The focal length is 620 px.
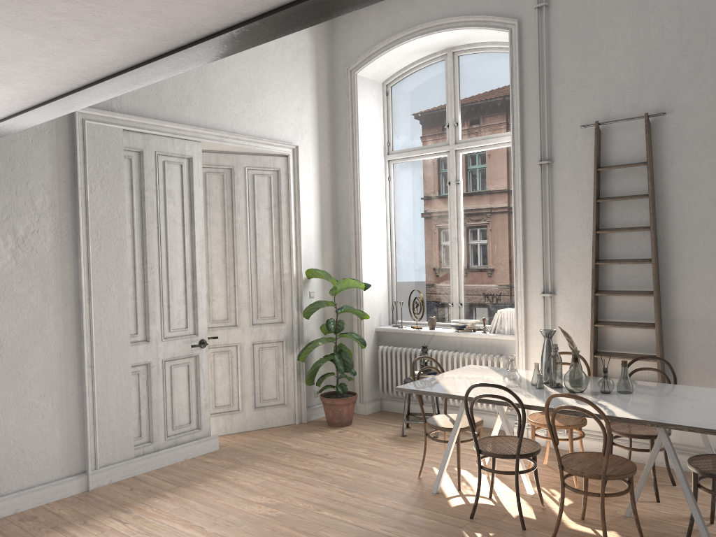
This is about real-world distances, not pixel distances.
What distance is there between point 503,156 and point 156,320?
368 centimetres

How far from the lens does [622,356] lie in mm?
5014

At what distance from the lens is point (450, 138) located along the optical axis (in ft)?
21.6

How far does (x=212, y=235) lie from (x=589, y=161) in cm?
355

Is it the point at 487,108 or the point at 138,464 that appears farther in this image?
the point at 487,108

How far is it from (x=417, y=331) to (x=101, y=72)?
4.72 meters

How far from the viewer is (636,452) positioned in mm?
5031

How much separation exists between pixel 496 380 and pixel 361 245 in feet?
8.68

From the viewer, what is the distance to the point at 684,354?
4.80m

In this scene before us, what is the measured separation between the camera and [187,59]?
7.37 ft

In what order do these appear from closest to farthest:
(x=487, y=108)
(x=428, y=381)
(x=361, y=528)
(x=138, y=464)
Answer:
(x=361, y=528)
(x=428, y=381)
(x=138, y=464)
(x=487, y=108)

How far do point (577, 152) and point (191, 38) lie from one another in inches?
158

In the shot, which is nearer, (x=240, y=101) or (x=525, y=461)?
(x=525, y=461)

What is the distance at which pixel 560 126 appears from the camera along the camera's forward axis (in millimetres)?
5356

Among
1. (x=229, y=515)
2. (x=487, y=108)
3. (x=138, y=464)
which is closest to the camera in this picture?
(x=229, y=515)

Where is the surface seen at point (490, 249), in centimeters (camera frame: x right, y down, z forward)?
(136, -25, 637)

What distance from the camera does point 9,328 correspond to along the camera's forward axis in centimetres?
434

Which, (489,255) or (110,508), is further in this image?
(489,255)

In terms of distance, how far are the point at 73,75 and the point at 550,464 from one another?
4.41 m

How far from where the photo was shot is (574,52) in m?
5.26

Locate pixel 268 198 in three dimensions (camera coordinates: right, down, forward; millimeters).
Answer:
(-925, -779, 6386)

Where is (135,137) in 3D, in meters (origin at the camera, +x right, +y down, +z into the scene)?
(-1.83, -1.13, 5.12)

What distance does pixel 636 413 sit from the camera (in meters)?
3.56
